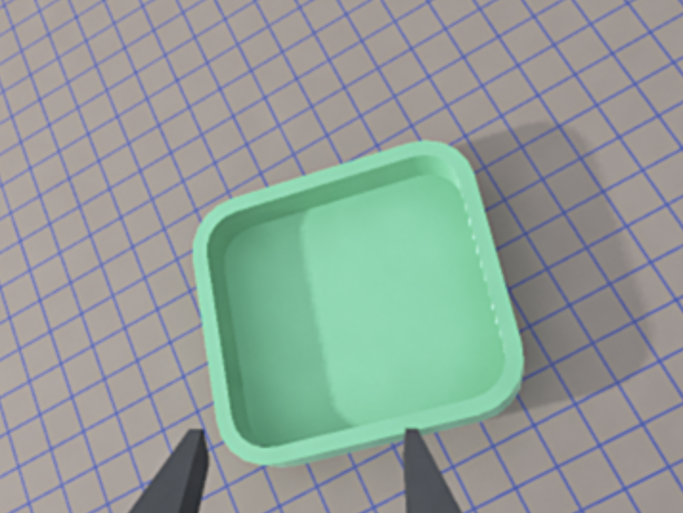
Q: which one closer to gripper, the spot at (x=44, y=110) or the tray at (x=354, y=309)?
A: The tray
